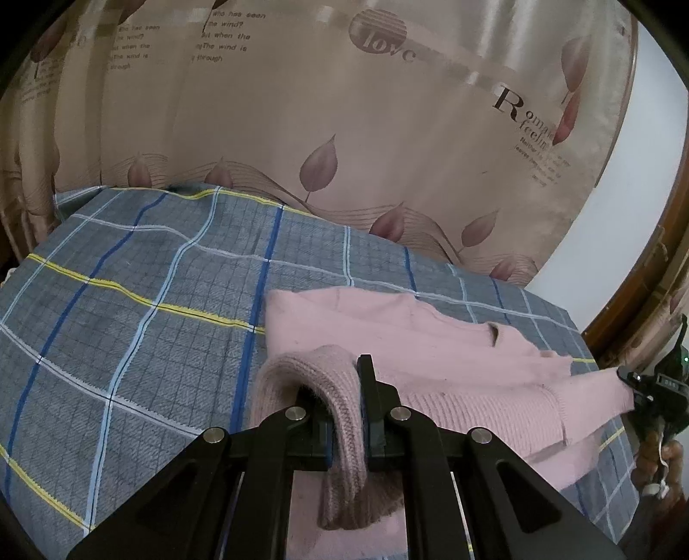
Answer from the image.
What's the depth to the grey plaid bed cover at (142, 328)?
approx. 18.6 centimetres
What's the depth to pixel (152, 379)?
approx. 16.0 centimetres
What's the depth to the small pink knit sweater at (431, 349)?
approx. 28.1 centimetres
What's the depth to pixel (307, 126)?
approx. 31.5 centimetres
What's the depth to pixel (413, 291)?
approx. 37.6 centimetres
